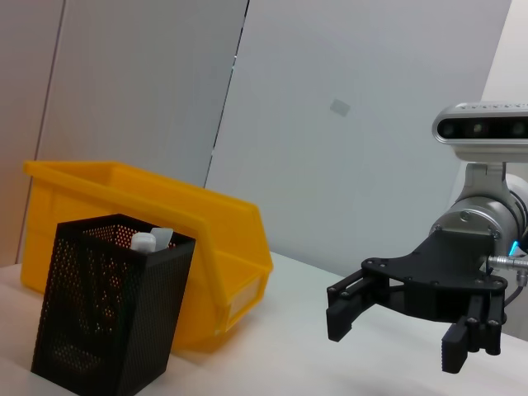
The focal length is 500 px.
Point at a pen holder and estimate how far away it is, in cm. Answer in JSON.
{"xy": [112, 303], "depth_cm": 32.8}
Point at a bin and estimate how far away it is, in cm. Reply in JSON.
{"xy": [232, 264], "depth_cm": 53.6}
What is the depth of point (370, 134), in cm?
81.8
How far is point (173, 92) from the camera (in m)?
0.72
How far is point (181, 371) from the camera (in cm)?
40.7
